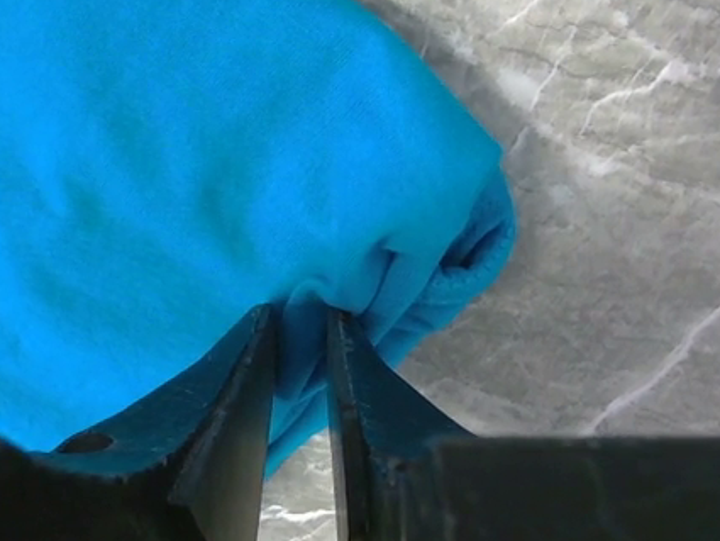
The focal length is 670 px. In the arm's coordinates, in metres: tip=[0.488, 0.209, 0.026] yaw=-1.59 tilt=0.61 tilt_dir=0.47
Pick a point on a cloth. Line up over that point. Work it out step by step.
Cloth: at (82, 124)
Going straight down, the gripper lands at: (299, 321)
Offset right in the picture ~ -0.048 m
Offset up in the picture ~ 0.043 m
Picture right, in the arm's axes = (cos(yaw), sin(yaw)) = (cos(-1.59), sin(-1.59)) = (-0.019, -1.000)
Picture up, in the arm's axes = (-sin(yaw), cos(yaw)) = (1.000, -0.019)
Move = offset right * picture right + offset up * picture up = -0.048 * (-0.019, -1.000) + 0.043 * (1.000, -0.019) = (0.044, 0.047) m
Goal = tip + move = (0.488, 0.209) + (0.044, 0.047) = (0.532, 0.256) m
Distance to move = sqrt(0.044**2 + 0.047**2) = 0.064 m
Lined up before the move (within 0.02 m)? 0.064 >= 0.02, so no
